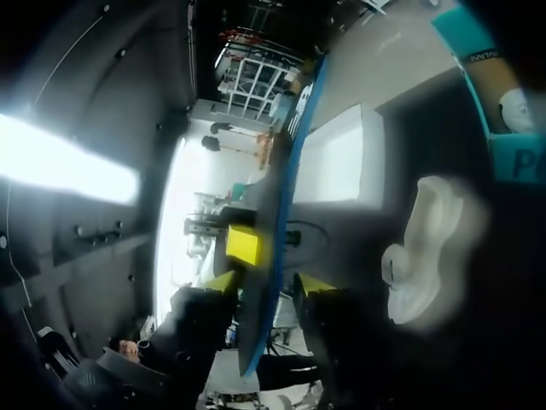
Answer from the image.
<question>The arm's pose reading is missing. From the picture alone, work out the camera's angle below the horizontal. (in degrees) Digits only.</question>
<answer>17</answer>
